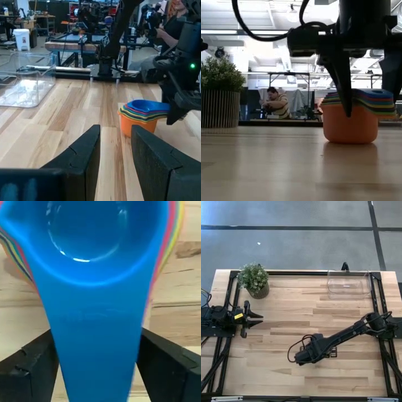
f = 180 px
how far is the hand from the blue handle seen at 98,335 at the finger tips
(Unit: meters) 0.033 meters.
